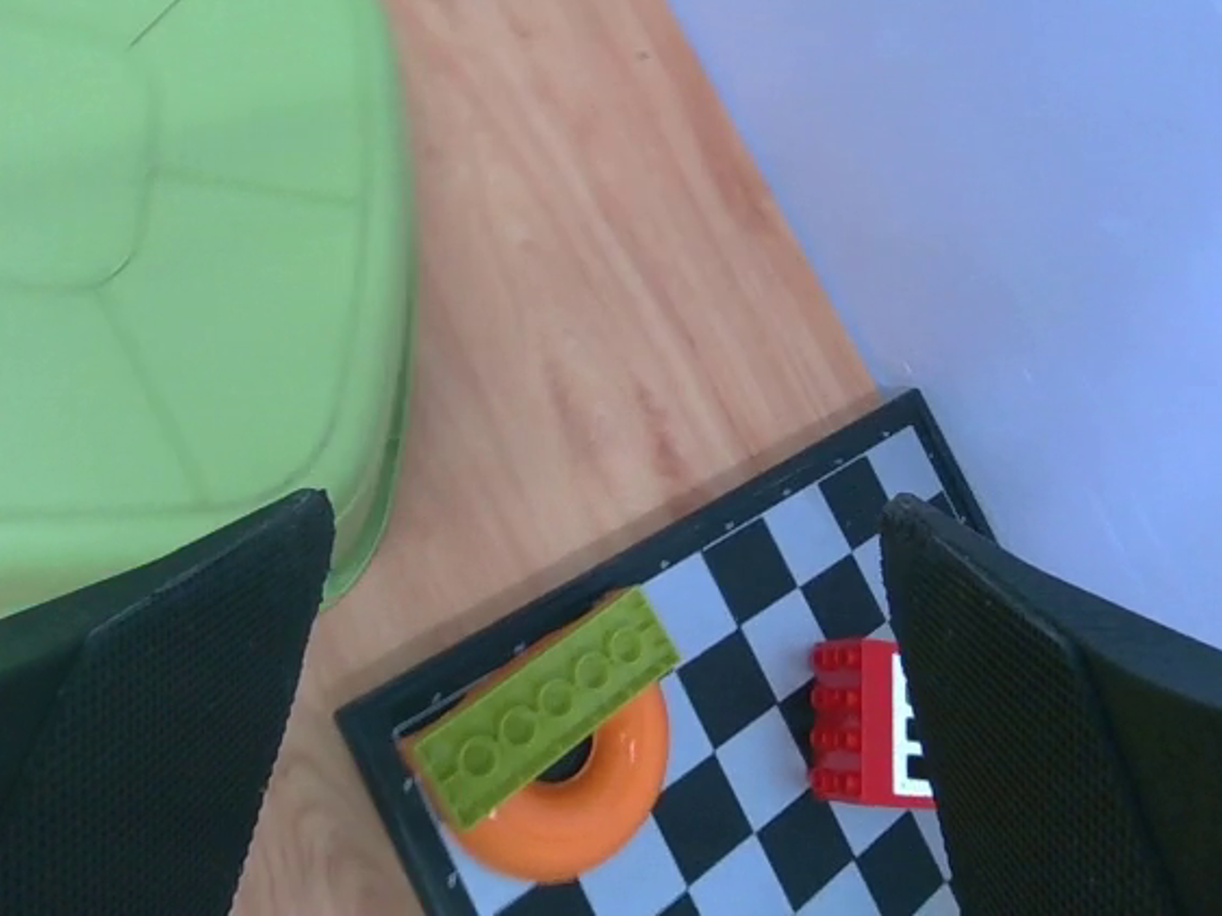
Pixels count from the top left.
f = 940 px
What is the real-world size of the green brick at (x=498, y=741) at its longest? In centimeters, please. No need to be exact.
10 cm

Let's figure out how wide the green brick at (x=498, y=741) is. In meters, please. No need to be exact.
0.03 m

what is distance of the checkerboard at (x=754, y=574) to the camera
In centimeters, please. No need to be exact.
40 cm

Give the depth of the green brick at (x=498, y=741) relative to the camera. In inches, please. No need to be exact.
12 in

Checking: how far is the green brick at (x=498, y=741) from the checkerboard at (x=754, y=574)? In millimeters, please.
140 mm

